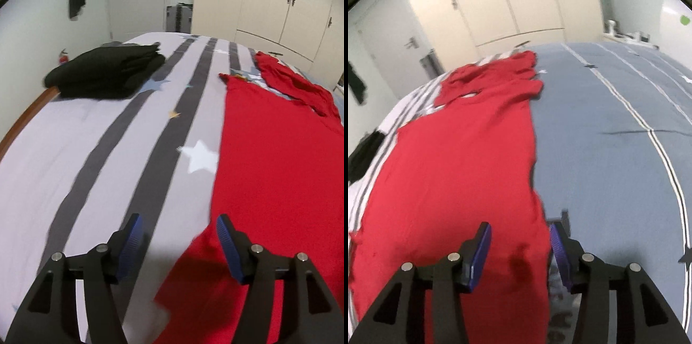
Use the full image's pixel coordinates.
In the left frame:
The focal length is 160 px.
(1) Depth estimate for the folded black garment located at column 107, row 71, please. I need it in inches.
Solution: 9.9 inches
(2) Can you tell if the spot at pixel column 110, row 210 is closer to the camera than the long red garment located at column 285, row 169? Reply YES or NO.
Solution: YES
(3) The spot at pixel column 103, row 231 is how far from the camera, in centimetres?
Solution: 17.2 centimetres
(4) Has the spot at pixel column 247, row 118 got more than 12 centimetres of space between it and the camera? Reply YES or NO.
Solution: YES
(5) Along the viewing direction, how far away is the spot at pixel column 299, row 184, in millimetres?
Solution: 204 millimetres
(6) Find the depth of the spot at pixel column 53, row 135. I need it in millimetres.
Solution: 257 millimetres
